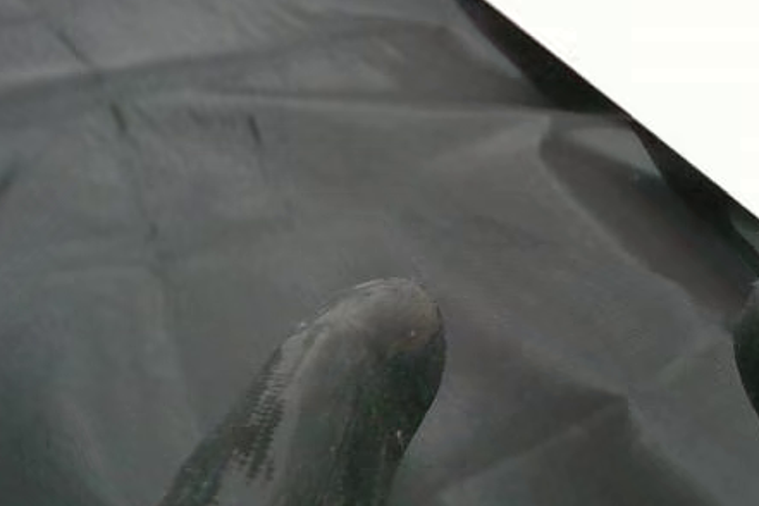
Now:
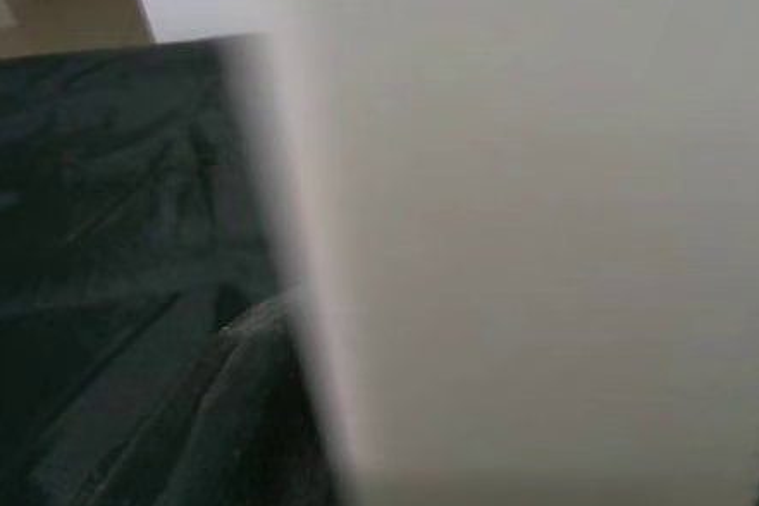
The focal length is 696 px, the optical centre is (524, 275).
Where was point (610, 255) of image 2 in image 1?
out of view
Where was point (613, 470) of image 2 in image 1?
out of view
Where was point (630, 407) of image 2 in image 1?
out of view
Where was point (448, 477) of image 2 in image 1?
out of view
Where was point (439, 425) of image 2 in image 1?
out of view
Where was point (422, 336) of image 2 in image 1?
out of view
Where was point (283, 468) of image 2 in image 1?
on the gripper
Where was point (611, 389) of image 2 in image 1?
out of view
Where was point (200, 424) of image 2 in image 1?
on the gripper
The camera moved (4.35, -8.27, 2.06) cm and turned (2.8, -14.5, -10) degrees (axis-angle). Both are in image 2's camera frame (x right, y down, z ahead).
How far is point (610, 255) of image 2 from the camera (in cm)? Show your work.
In image 1: out of view, so can't triangulate
Depth by eye ~ 5.4 cm
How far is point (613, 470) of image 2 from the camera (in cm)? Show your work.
In image 1: out of view, so can't triangulate
Depth by eye ~ 6.5 cm
